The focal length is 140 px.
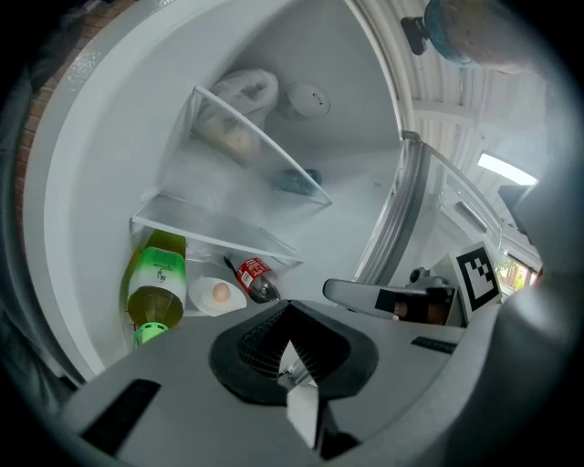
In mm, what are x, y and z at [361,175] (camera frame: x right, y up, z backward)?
(201, 166, -351)

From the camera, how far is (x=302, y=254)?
0.431 m

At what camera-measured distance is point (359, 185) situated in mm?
353

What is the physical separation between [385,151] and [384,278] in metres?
0.342

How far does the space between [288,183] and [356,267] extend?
34.6cm

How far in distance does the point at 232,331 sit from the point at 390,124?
460mm

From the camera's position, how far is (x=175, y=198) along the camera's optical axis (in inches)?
13.56

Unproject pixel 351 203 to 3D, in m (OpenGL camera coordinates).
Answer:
(0.168, 0.083, -0.359)

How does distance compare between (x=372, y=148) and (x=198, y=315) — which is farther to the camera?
(x=372, y=148)

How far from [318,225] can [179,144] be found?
447 mm

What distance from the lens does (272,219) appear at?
0.553m

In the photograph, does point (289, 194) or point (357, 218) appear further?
point (289, 194)

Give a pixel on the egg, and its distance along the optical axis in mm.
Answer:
[221,293], 305 mm

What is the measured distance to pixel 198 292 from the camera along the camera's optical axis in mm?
292

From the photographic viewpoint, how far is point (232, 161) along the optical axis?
41.3 centimetres

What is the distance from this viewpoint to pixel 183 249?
0.268 meters

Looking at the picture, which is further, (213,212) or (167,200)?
(213,212)

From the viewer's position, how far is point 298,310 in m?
0.088

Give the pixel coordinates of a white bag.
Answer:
[244,90]
